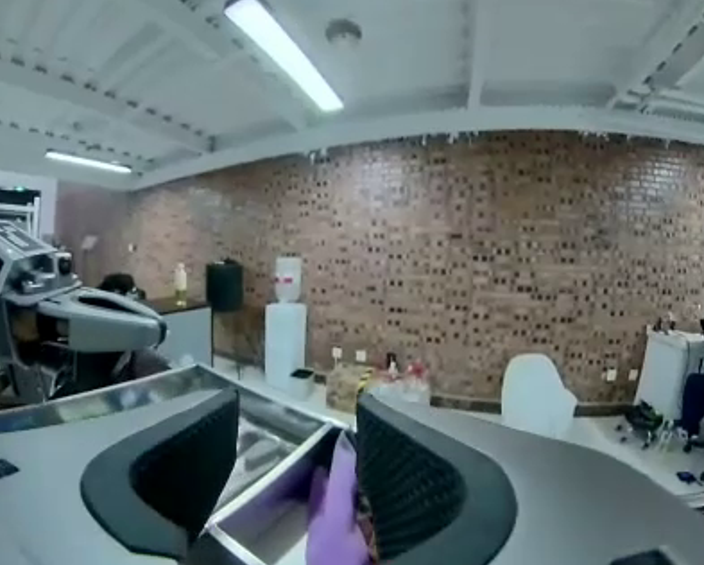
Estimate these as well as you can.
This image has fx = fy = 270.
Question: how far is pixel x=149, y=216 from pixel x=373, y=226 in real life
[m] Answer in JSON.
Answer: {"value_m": 4.48}

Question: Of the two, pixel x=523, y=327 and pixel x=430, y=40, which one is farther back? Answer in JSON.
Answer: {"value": "pixel x=523, y=327"}

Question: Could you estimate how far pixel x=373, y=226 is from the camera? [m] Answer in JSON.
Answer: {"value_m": 3.02}

